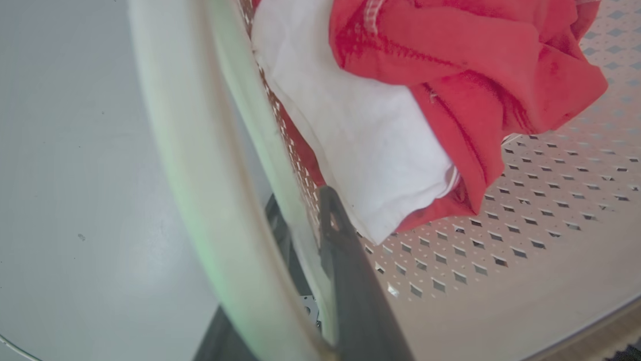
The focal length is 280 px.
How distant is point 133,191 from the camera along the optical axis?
441 millimetres

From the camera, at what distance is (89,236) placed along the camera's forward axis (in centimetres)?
44.5

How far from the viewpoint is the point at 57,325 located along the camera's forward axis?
44.6cm

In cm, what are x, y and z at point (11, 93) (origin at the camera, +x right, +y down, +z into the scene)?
(-44.9, -12.7, 37.1)

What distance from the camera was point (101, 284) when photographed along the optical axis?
0.439 metres

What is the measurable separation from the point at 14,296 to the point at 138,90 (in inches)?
16.33

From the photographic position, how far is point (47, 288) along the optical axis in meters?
0.441

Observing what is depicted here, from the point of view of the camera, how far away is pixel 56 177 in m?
0.413

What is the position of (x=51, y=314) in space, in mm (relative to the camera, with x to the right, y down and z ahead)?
(-455, 228, 444)

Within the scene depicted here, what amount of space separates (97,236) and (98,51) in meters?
0.289

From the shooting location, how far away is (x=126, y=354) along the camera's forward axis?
0.456 m

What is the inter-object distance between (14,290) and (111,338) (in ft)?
0.610

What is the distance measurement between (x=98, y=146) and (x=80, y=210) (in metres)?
0.113

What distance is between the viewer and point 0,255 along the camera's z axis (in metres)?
0.421

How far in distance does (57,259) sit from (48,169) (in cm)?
15.2

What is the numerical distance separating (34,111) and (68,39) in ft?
0.392

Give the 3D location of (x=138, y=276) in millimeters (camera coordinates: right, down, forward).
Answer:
(-286, 152, 431)

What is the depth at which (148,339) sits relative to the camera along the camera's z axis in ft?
1.472
